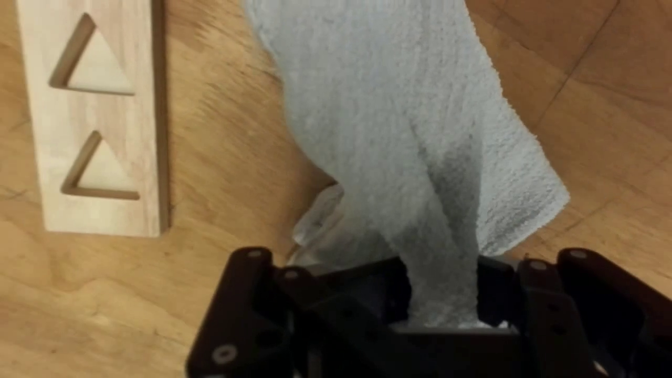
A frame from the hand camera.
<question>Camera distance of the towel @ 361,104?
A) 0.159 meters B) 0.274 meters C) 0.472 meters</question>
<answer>A</answer>
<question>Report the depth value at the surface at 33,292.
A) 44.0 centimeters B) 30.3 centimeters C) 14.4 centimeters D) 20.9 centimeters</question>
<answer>D</answer>
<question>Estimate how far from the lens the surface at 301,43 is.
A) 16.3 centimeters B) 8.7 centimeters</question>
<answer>A</answer>
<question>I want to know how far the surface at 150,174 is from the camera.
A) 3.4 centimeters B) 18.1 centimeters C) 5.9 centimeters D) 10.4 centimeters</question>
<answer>B</answer>
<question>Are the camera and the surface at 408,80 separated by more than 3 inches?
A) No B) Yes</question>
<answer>B</answer>
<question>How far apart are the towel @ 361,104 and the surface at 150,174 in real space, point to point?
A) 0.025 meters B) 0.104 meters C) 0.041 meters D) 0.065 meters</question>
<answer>B</answer>
